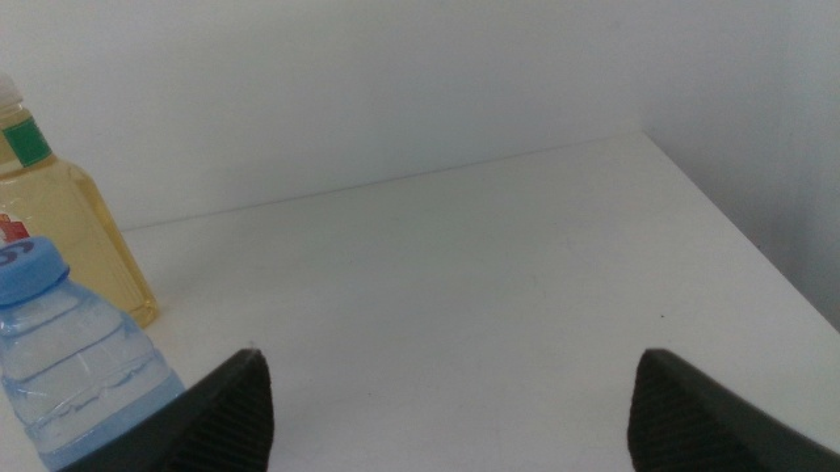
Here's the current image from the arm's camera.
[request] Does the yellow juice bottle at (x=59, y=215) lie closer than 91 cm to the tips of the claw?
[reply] yes
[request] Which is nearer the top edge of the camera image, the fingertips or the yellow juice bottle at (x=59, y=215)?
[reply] the yellow juice bottle at (x=59, y=215)
